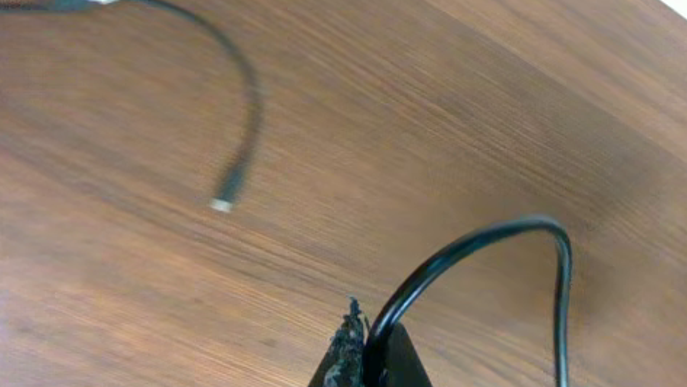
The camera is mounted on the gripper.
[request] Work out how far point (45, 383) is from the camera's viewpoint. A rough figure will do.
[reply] 13 in.
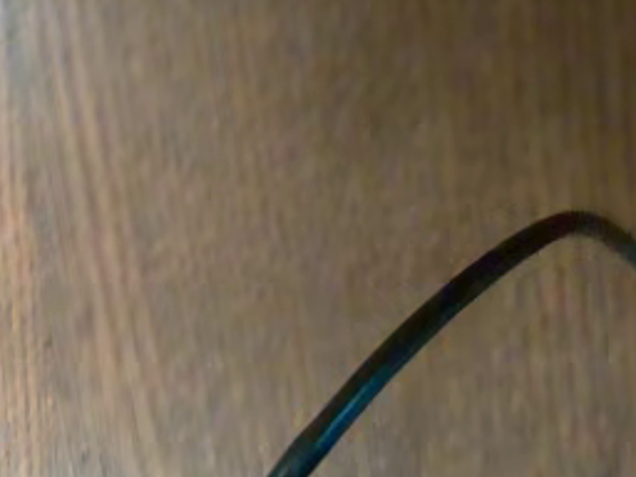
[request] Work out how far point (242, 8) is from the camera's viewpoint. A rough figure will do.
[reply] 5 in.
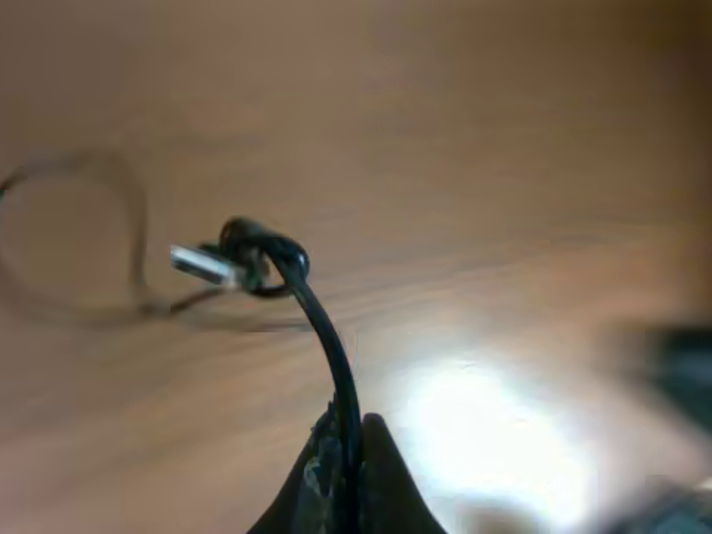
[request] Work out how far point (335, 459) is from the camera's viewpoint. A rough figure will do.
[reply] 3 in.
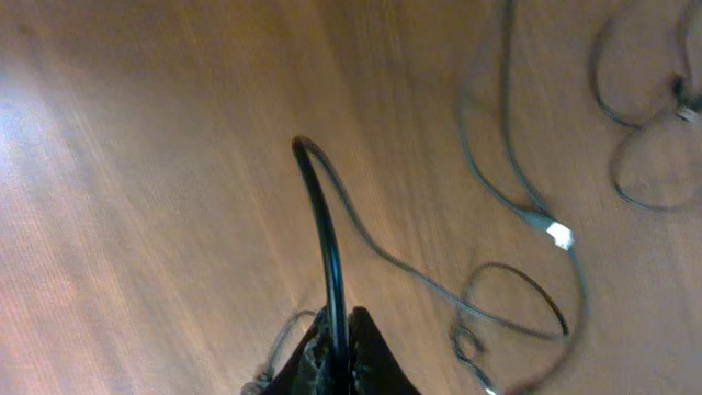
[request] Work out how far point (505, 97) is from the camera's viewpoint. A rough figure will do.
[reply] 12 in.
